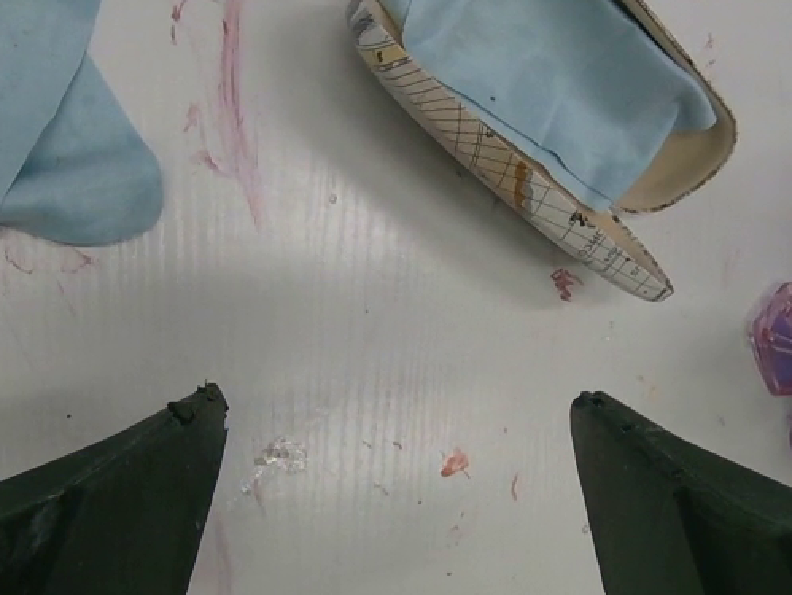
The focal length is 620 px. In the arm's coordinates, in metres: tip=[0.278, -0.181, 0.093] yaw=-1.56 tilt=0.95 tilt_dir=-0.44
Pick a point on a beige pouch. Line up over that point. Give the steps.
Beige pouch: pixel (598, 241)
Spot straight below the gripper: (292, 373)
Offset right in the picture ≈ 0.090 m
Offset up in the picture ≈ 0.045 m
Picture right, in the arm's axes = (cos(yaw), sin(yaw)) = (cos(-1.56), sin(-1.56)) = (0.011, -1.000)
Picture up, in the arm's axes = (-sin(yaw), cos(yaw)) = (1.000, 0.011)
Move = offset right × picture right + offset up × picture up = 0.090 × (0.011, -1.000) + 0.045 × (1.000, 0.011) = (0.046, -0.090) m
New position = tip + move = (0.278, -0.181) + (0.046, -0.090) = (0.324, -0.271) m
Length of the move = √(0.046² + (-0.090)²) = 0.101 m
Lined up before the move (within 0.02 m)? 0.101 ≥ 0.02, so no
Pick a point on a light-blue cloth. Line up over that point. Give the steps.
Light-blue cloth: pixel (503, 18)
Spot straight below the gripper: (292, 373)
Offset right in the picture ≈ 0.073 m
Offset up in the picture ≈ 0.127 m
Picture right, in the arm's axes = (cos(yaw), sin(yaw)) = (cos(-1.56), sin(-1.56)) = (0.011, -1.000)
Picture up, in the arm's axes = (-sin(yaw), cos(yaw)) = (1.000, 0.011)
Move = offset right × picture right + offset up × picture up = 0.073 × (0.011, -1.000) + 0.127 × (1.000, 0.011) = (0.128, -0.072) m
New position = tip + move = (0.278, -0.181) + (0.128, -0.072) = (0.406, -0.253) m
Length of the move = √(0.128² + (-0.072)²) = 0.147 m
Lined up before the move (within 0.02 m)? 0.147 ≥ 0.02, so no
